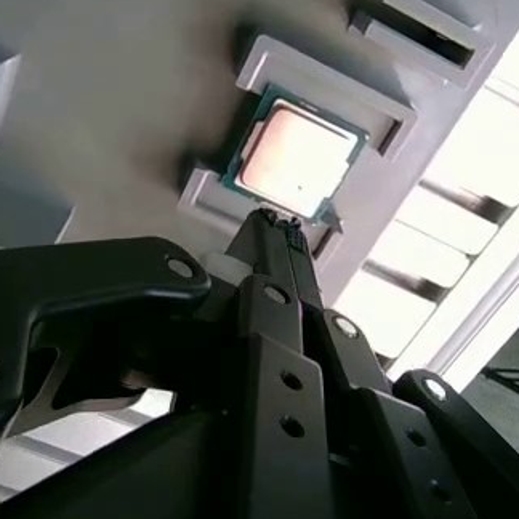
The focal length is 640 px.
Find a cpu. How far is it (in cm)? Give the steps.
Pixel: (298, 157)
Edge pixels: (244, 132), (341, 182)
Span in pixels = sqrt((341 - 244)^2 + (182 - 132)^2) = 109 px
Physical span ≈ 3.6 cm
Depth = focal length * physical span / span in pixels = 640 * 3.6 / 109 = 21.1 cm
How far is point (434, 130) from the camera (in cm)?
21.6
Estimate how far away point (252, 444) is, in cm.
7.7
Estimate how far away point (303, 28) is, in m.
0.200
